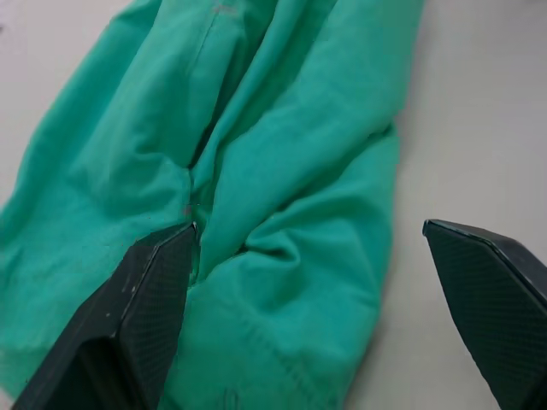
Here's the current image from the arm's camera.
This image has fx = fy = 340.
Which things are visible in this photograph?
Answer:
A crumpled green fabric item, a pale surface and two dark gripper fingers are visible.
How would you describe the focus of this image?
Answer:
The image is somewhat soft and blurry, with little fine detail visible.
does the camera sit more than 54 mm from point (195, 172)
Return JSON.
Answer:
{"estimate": true}
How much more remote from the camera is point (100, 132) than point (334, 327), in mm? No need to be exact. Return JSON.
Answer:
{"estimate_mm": 43}
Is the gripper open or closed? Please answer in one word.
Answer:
Open
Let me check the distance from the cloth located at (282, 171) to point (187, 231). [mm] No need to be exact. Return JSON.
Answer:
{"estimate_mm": 38}
